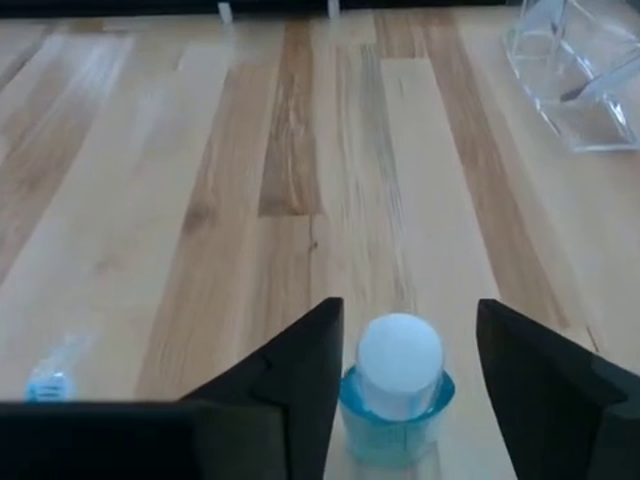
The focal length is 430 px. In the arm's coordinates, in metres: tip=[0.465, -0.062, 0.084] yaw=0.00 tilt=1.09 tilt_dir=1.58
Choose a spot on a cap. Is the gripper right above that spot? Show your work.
Cap: pixel (398, 354)
Spot straight below the gripper: (410, 328)
Error right in the image ≈ -0.004 m
Error up in the image ≈ -0.007 m
Image right, in the arm's axes = (cos(yaw), sin(yaw)) = (cos(0.00), sin(0.00)) = (1.000, 0.000)
Image up, in the arm's axes = (-sin(yaw), cos(yaw)) = (0.000, 1.000)
Move = error right × image right + error up × image up = -0.004 × (1.000, 0.000) + (-0.007) × (0.000, 1.000) = (-0.004, -0.007) m
Target = tip + move = (0.465, -0.062) + (-0.004, -0.007) = (0.461, -0.069) m
Distance to move = √((-0.004)² + (-0.007)²) = 0.008 m
Lined up (within 0.02 m)? 0.008 < 0.02, so yes
